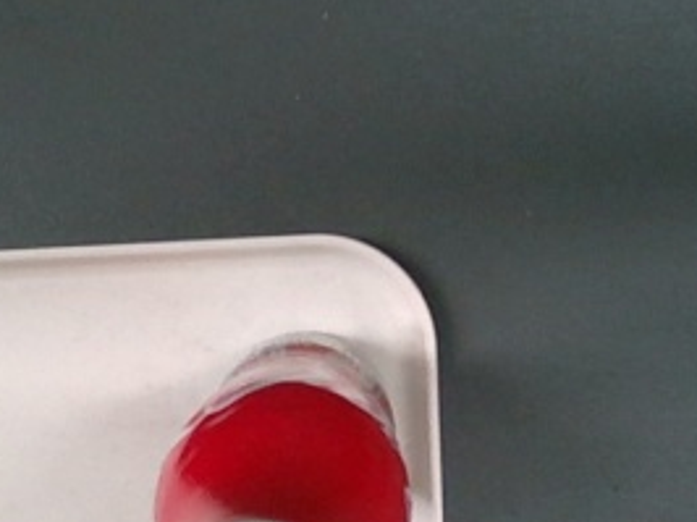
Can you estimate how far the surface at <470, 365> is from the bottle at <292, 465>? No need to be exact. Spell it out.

five inches

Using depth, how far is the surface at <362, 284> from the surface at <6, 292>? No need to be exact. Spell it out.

four inches

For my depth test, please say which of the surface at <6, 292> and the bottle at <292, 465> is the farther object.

the surface at <6, 292>

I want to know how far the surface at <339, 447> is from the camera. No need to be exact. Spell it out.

eight inches

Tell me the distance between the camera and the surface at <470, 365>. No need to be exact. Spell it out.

twelve inches

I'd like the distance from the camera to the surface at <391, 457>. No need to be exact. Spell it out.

eight inches

